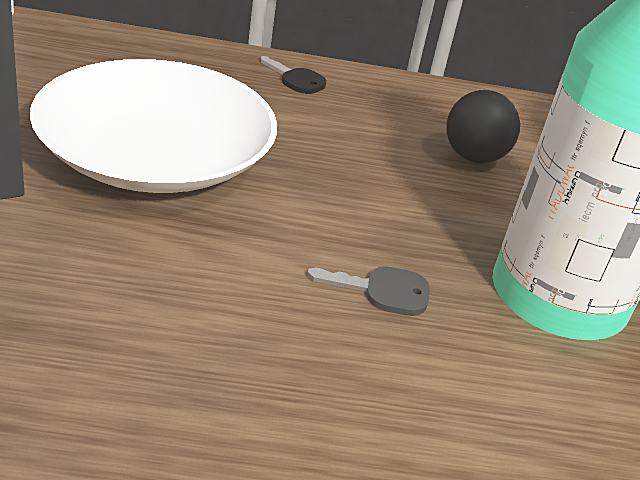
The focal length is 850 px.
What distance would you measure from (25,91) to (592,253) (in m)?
0.307

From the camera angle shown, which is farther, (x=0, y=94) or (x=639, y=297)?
(x=639, y=297)

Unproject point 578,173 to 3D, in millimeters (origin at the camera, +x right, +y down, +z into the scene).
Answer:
(100, -26, 328)

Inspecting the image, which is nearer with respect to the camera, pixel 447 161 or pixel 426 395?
pixel 426 395

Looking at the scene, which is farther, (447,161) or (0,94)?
(447,161)

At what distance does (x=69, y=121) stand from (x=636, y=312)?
0.943ft

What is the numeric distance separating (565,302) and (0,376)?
8.85 inches

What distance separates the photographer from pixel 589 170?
1.064 feet

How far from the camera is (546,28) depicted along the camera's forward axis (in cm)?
279.2

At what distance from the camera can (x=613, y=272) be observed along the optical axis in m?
0.345

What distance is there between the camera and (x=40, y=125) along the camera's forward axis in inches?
15.60

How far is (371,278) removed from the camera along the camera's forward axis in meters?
0.374

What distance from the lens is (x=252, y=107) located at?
446 millimetres

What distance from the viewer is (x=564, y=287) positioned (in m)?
0.354

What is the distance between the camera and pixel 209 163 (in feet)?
1.397

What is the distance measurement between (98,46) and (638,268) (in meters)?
0.339

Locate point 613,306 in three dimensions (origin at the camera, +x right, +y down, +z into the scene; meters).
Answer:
(0.123, 0.028, 0.358)
